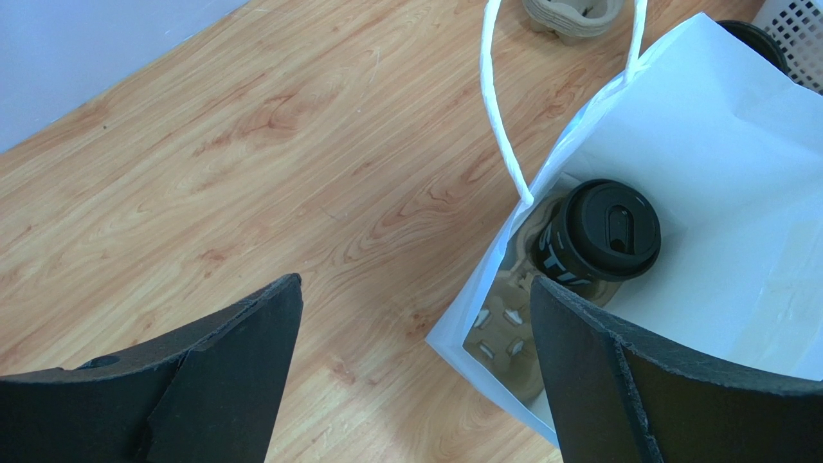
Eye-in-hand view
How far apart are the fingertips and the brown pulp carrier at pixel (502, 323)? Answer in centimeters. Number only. 30.4
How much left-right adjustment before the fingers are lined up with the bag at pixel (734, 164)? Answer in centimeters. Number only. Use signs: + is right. 20.5
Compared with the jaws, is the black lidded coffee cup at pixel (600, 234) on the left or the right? right
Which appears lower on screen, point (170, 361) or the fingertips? point (170, 361)
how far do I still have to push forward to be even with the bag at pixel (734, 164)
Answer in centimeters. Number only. 12.7
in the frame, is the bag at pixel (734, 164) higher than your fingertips yes
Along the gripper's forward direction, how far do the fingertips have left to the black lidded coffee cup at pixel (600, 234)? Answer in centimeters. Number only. 13.3
